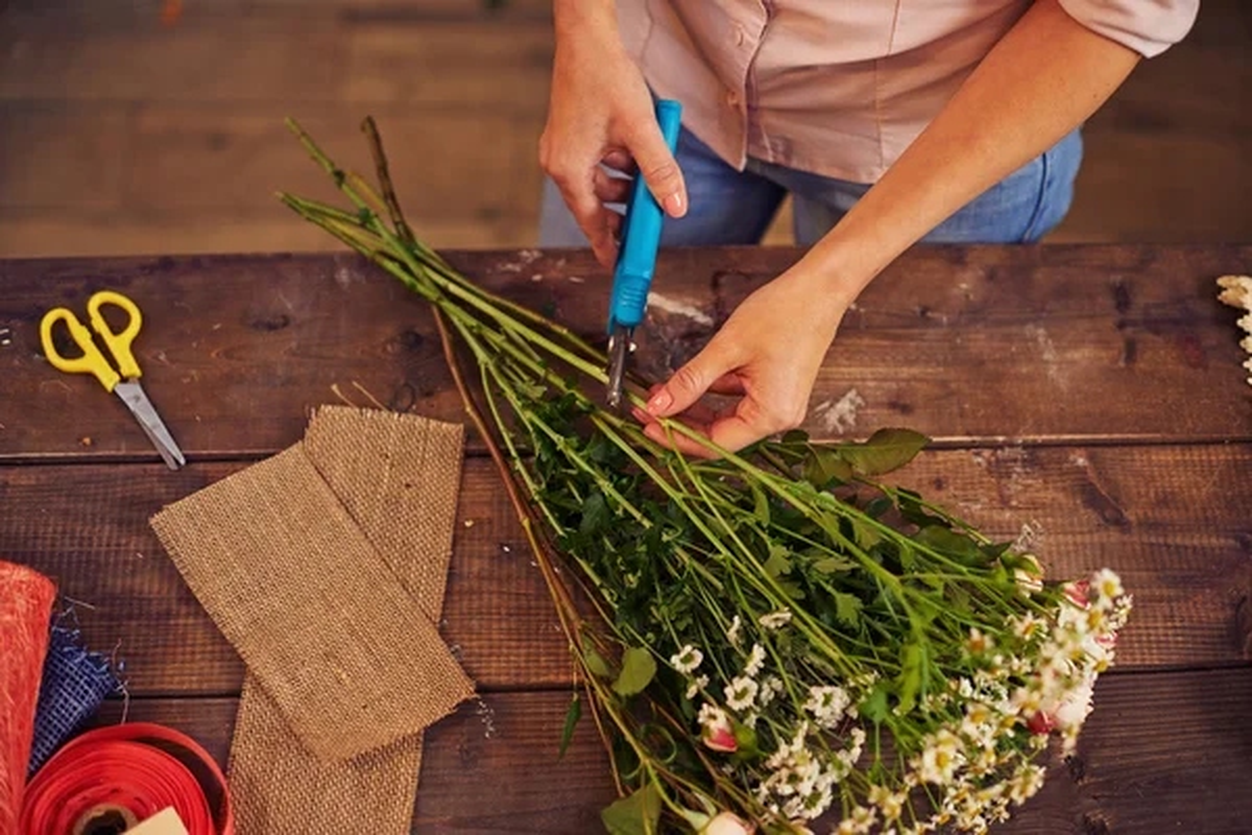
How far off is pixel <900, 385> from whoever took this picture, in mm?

Approximately 1037 millimeters.

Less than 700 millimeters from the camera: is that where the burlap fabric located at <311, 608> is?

Nope

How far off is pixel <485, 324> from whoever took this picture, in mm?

It's roughly 1046 millimeters from the lens.

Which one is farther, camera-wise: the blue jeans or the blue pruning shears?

The blue jeans is the more distant one.

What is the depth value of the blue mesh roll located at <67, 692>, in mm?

908 millimeters or so.

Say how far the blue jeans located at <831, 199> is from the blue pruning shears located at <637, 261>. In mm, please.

It comes to 259 millimeters.

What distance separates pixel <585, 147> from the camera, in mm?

Approximately 987 millimeters.

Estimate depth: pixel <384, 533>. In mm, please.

That's 984 millimeters.

